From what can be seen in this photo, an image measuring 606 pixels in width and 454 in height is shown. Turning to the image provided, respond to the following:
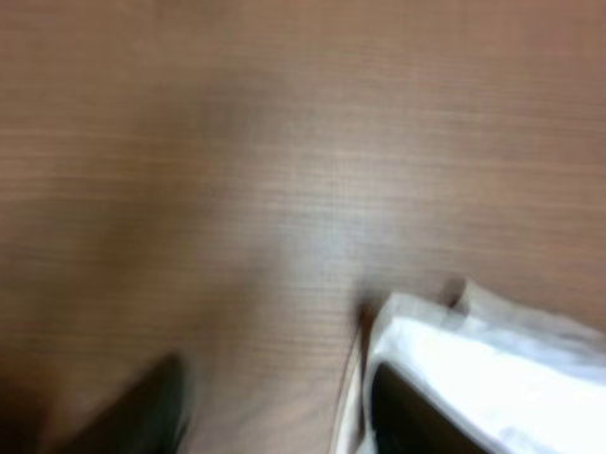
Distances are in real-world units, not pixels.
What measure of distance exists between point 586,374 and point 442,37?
198 mm

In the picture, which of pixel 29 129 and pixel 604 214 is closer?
pixel 29 129

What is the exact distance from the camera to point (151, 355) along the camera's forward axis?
0.200 meters

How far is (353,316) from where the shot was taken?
0.213 m

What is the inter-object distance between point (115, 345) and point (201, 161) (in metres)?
0.101

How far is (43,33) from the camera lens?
192 millimetres

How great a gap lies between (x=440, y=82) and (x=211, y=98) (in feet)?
0.390

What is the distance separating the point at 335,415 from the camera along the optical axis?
21.2 cm

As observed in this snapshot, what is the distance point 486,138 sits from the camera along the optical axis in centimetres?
22.2

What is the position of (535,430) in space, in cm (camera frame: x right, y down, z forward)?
(12.5, 11.0, 22.6)

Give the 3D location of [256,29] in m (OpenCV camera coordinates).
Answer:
(-0.024, -0.100, 0.206)

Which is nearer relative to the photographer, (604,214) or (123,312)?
(123,312)

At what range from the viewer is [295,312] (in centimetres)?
20.9

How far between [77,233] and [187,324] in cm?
7.0

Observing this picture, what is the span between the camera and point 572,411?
22.9 centimetres

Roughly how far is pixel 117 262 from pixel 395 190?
0.145 meters

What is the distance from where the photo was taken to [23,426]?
19.2cm

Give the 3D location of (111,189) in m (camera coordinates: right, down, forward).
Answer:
(-0.094, -0.019, 0.197)

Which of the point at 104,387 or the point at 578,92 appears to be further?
the point at 578,92

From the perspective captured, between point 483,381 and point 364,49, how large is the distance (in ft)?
0.603

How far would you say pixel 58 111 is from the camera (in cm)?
19.3
